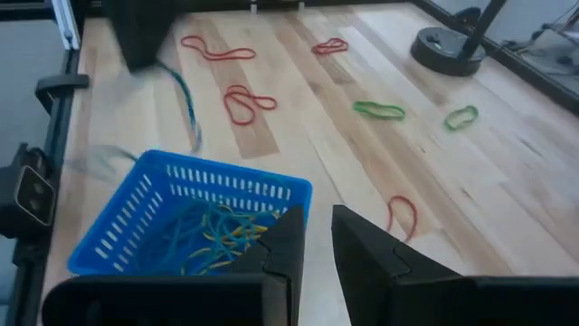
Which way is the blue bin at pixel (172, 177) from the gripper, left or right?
left
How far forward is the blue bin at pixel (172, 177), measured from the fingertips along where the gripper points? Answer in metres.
0.159
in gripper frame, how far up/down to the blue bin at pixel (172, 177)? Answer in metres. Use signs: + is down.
0.053
